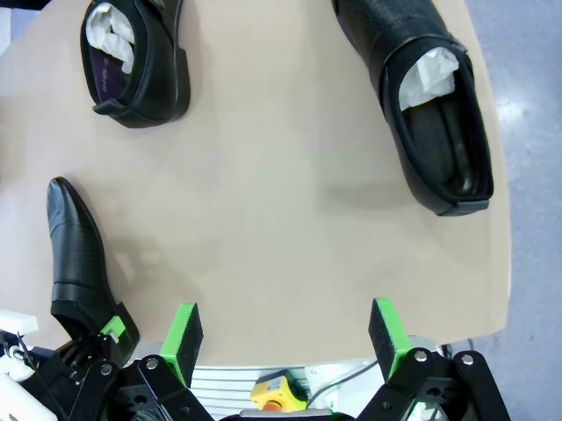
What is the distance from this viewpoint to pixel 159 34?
0.236 m

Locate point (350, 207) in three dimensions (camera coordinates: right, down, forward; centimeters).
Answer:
(6.7, -1.0, 30.3)

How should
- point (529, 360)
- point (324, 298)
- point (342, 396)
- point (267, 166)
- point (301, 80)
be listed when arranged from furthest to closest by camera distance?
point (529, 360) > point (342, 396) > point (324, 298) > point (267, 166) > point (301, 80)

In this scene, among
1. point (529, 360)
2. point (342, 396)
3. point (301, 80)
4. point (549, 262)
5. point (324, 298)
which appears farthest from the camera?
point (529, 360)

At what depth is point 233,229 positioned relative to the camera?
338mm

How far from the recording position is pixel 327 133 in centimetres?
28.7

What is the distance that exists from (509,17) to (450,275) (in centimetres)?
122.9

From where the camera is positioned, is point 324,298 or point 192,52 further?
point 324,298

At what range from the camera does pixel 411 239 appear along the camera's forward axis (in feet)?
0.976

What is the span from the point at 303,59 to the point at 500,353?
64.19 inches

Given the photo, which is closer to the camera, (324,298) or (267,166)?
(267,166)

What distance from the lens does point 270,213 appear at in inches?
12.71

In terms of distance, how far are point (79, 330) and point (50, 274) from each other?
0.182 metres

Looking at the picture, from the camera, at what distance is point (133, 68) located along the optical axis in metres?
0.223

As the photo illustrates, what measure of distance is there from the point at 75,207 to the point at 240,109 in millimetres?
253

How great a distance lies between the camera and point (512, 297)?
1.124 meters

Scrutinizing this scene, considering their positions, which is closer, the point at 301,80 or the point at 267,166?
the point at 301,80

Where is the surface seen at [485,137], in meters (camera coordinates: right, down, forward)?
(0.141, -0.056, 0.184)

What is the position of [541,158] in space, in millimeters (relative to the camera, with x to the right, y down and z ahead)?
(1046, -240, 955)

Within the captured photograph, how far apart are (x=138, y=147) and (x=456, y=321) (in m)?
0.415

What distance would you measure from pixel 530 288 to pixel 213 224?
1450 millimetres

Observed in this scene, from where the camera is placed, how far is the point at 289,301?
348 millimetres

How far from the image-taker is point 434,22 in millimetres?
172
